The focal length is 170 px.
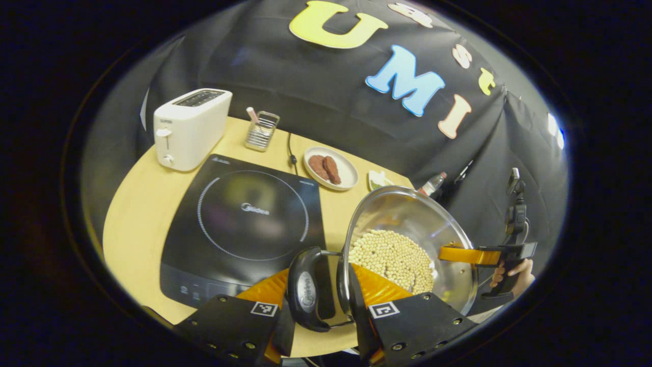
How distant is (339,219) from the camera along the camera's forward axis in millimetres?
438

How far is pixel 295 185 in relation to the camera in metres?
0.377

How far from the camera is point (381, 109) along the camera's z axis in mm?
635

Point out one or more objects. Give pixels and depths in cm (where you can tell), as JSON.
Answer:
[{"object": "steel pot", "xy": [407, 217], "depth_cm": 25.6}, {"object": "black induction cooktop", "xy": [244, 214], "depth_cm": 26.0}, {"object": "wire rack", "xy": [262, 130]}, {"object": "white toaster", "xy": [190, 128]}]

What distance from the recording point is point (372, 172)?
0.712 metres

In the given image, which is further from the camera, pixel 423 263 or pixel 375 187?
pixel 375 187

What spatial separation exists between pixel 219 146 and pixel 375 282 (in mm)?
531

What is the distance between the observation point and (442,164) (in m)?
0.923

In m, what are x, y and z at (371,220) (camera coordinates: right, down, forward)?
(0.069, 0.057, 0.234)

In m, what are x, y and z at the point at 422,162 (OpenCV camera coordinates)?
(0.622, -0.182, 0.906)

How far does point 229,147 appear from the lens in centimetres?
42.9

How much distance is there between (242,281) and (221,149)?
1.366ft

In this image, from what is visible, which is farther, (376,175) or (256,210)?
(376,175)

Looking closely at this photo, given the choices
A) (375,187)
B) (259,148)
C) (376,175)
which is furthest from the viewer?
(376,175)

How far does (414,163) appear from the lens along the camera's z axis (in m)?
0.908

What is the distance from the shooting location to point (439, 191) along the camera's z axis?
3.300 feet

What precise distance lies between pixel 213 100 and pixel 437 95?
3.095 ft

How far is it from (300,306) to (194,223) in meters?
0.236
